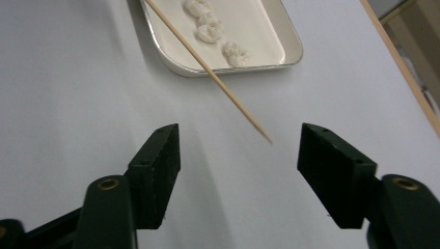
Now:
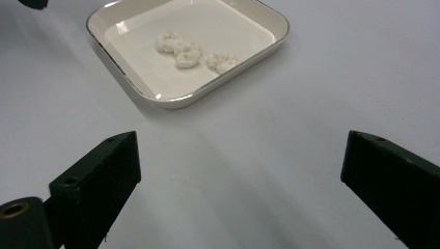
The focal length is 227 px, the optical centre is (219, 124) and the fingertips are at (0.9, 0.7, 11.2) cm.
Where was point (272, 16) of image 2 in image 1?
[293, 38]
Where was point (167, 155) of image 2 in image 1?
[155, 114]
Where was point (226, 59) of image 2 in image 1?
[241, 54]
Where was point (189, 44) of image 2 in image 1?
[217, 21]
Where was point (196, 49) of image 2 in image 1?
[221, 29]
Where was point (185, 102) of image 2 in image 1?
[191, 74]
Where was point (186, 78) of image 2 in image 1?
[199, 50]
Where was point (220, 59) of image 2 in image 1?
[237, 51]
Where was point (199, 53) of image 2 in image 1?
[221, 34]
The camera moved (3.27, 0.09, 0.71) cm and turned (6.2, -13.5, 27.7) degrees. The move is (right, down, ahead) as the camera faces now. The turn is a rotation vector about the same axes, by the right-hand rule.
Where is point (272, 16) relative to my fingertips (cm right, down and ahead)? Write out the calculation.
Match in image 1: (293, 38)
Lens distortion: small
Without the rotation = (293, 38) rotated by (-6.2, 13.5, -27.7) degrees = (304, 20)
Shift in x = 304 - 272 = 32 px
Pixels from centre = 304 - 219 = 85 px
Depth = (focal length * move right - pixels from centre * move ahead) / shift = (227 * 3.27 - 85 * 0.71) / 32 = (742.29 - 60.35) / 32 = 681.94 / 32 = 21.3 cm
Right of the camera ~ 5.0 cm
Down from the camera ~ -10.3 cm
Offset = (right, down, depth) - fingertips = (5.0, -10.3, 21.3) - (0.9, 0.7, 11.2) = (4.1, -11.0, 10.1) cm
Between the fingers? no
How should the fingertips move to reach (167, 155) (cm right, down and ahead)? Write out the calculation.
Match in image 1: (155, 114)
Lens distortion: small
Without the rotation = (155, 114) rotated by (-6.2, 13.5, -27.7) degrees = (216, 155)
Shift in x = 216 - 167 = 49 px
Pixels from centre = 216 - 219 = -3 px
Depth = (focal length * move right - pixels from centre * move ahead) / shift = (227 * 3.27 - (-3) * 0.71) / 49 = (742.29 - (-2.13)) / 49 = 744.42 / 49 = 15.2 cm
Right of the camera = (x - centre x) * depth / focal length = (167 - 219) * 15.2 / 227 = -3.5 cm
Down from the camera = (y - centre y) * depth / focal length = (155 - 124) * 15.2 / 227 = 2.1 cm
Offset = (right, down, depth) - fingertips = (-3.5, 2.1, 15.2) - (0.9, 0.7, 11.2) = (-4.4, 1.4, 4.0) cm
Between the fingers? no
